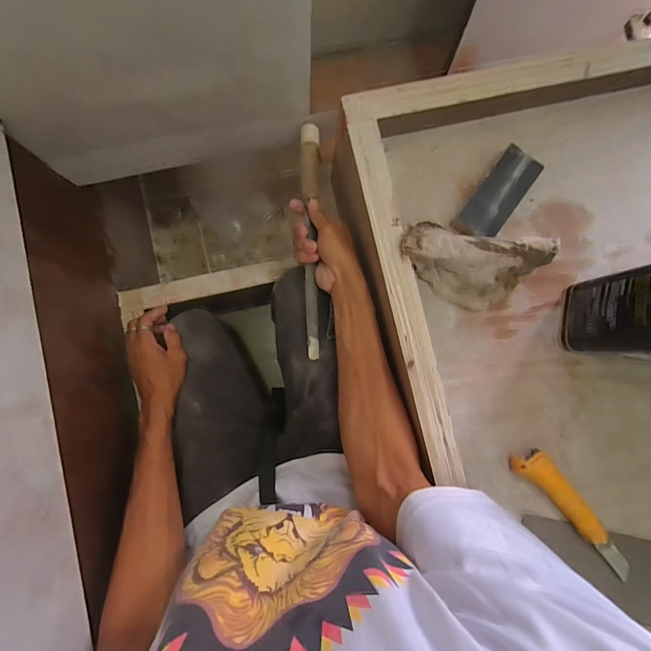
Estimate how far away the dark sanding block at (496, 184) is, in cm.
44.1
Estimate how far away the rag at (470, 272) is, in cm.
41.7
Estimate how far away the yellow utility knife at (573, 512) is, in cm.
41.4
